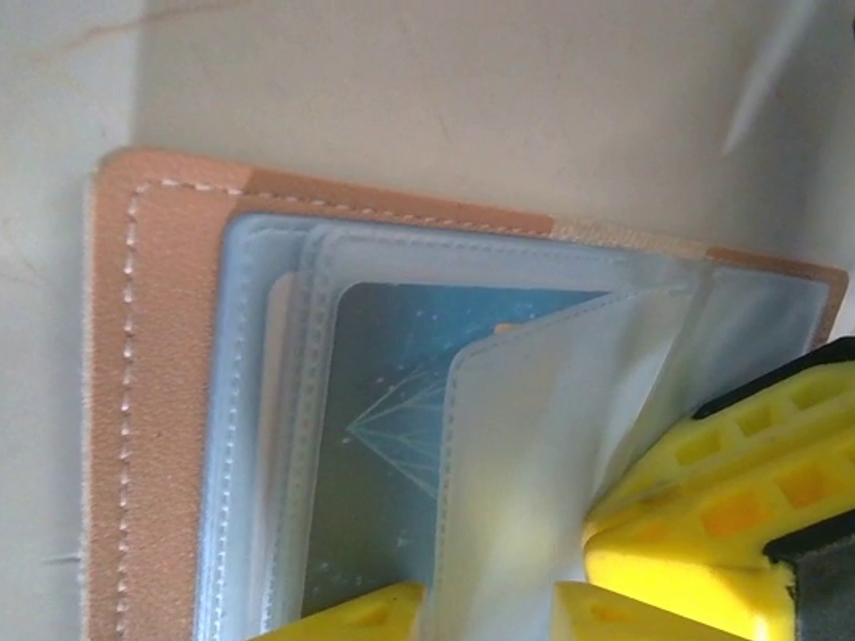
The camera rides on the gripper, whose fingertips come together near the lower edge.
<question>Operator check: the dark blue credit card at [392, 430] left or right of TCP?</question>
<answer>The lateral correction needed for the dark blue credit card at [392, 430] is to the left.</answer>
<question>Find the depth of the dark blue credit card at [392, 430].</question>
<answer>The camera is separated from the dark blue credit card at [392, 430] by 85 mm.</answer>
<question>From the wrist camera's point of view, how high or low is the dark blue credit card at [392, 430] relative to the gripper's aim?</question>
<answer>In the end effector frame, the vertical misalignment between the approach axis and the dark blue credit card at [392, 430] is 29 mm up.</answer>
